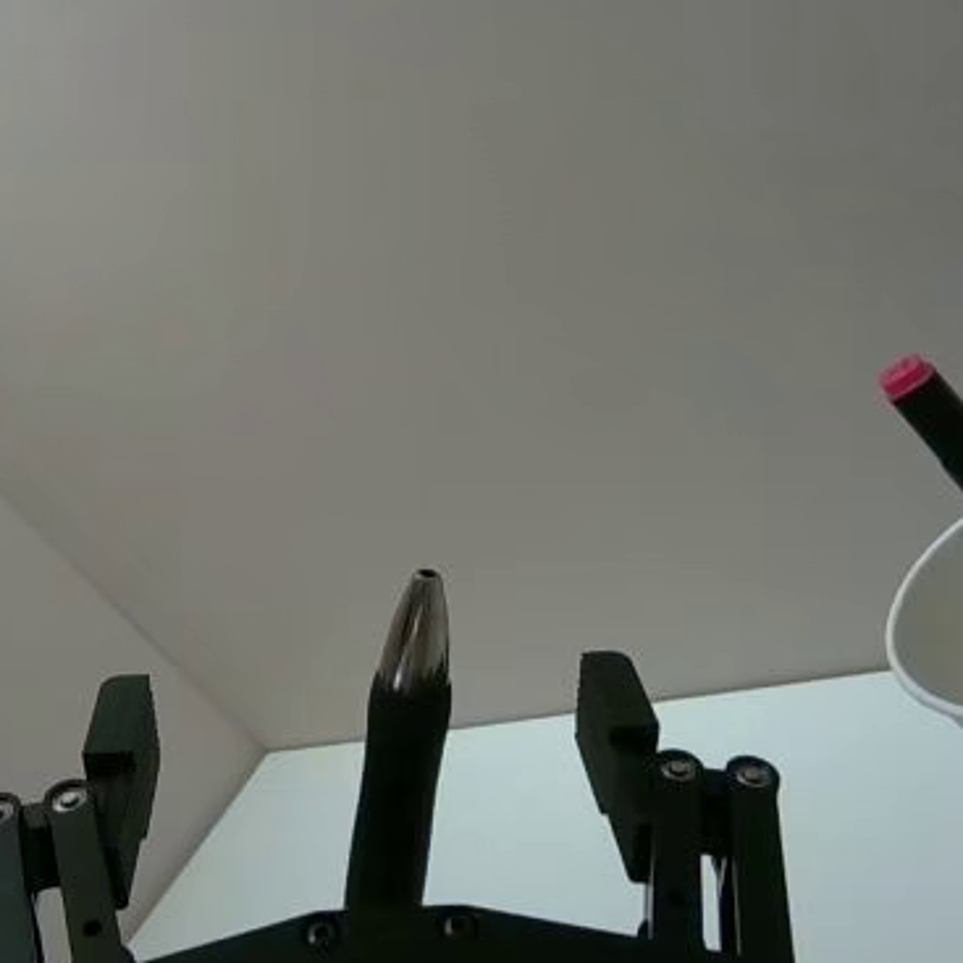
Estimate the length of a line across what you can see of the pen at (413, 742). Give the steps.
Actual size ≈ 1.2 cm
Edge pixels: (366, 737), (444, 746)
Size in the image = √((444 - 366)² + (746 - 737)²) = 79 px
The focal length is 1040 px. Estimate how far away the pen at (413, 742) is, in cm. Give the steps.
Depth = focal length × actual size / size in the image = 1040 × 1.2 / 79 = 15.8 cm
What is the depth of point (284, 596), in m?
0.71
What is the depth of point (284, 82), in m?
0.41
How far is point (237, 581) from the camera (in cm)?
72.5
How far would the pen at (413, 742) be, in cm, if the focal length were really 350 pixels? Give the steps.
Depth = focal length × actual size / size in the image = 350 × 1.2 / 79 = 5.3 cm
